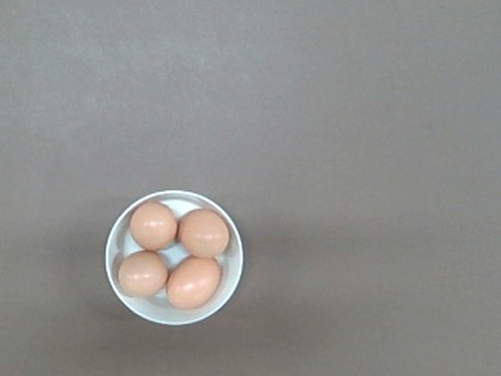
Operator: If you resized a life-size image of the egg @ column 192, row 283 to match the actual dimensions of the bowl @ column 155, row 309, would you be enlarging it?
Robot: yes
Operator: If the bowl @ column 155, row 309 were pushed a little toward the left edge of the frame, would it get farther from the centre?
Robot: yes
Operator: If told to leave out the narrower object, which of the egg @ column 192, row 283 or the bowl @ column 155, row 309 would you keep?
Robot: the bowl
